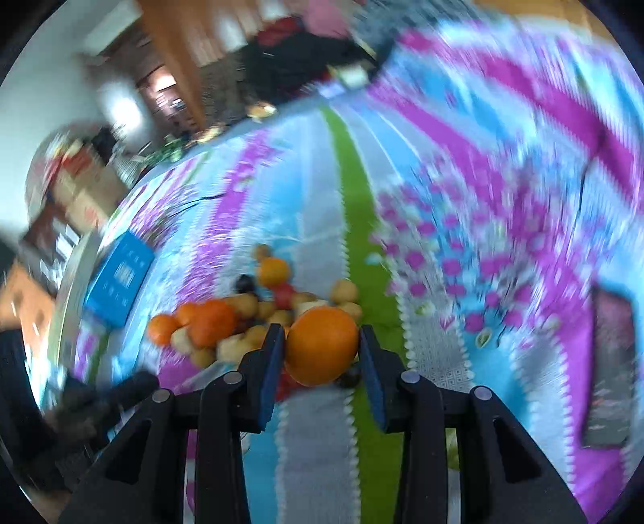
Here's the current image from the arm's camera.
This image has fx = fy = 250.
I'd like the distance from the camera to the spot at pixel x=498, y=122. 299 mm
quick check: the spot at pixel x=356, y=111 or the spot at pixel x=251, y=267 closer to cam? The spot at pixel x=251, y=267
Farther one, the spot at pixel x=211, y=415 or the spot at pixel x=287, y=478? The spot at pixel x=287, y=478
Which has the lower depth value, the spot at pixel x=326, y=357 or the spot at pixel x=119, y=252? The spot at pixel x=326, y=357
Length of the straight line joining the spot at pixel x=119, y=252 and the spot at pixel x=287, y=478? 430 mm
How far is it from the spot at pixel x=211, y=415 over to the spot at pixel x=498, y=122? 522 mm
